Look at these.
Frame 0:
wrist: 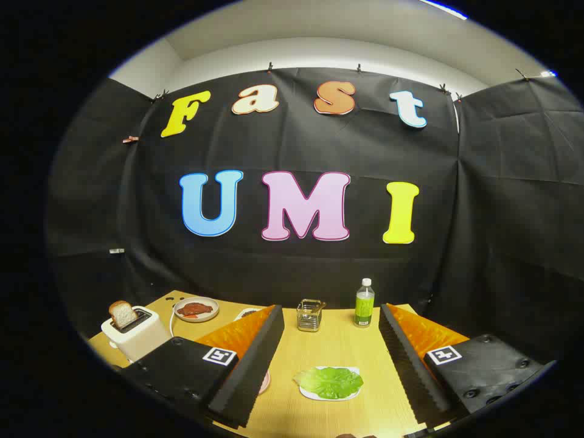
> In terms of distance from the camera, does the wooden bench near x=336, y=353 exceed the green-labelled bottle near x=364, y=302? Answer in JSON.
{"answer": false}
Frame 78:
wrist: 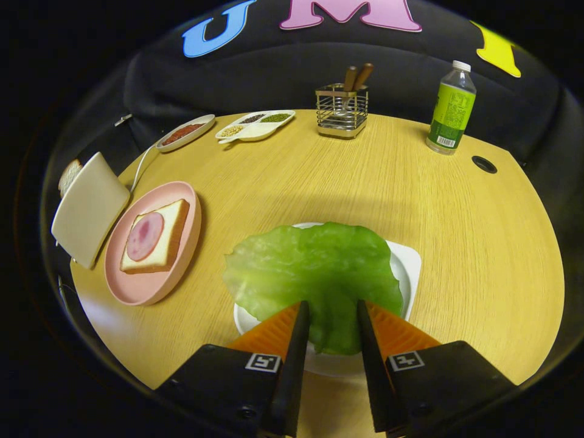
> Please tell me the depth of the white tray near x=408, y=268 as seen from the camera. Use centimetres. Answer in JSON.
{"answer_cm": 14}
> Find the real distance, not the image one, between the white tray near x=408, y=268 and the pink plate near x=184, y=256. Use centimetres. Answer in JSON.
{"answer_cm": 22}
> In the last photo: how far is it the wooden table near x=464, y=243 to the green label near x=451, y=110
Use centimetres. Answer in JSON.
{"answer_cm": 24}
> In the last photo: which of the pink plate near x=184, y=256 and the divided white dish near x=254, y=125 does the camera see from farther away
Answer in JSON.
{"answer": "divided white dish"}
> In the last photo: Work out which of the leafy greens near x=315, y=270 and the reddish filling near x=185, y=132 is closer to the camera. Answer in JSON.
{"answer": "leafy greens"}
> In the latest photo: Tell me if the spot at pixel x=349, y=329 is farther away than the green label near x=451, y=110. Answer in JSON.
{"answer": false}
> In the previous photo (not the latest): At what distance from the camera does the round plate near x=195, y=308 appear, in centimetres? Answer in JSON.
{"answer_cm": 71}
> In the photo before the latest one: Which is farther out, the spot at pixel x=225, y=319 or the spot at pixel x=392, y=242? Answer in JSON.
{"answer": "spot at pixel x=392, y=242"}
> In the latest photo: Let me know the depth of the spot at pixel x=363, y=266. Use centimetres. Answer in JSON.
{"answer_cm": 14}
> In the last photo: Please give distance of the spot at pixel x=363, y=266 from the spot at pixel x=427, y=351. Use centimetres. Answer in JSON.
{"answer_cm": 9}
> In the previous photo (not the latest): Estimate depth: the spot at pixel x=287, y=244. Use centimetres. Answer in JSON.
{"answer_cm": 84}
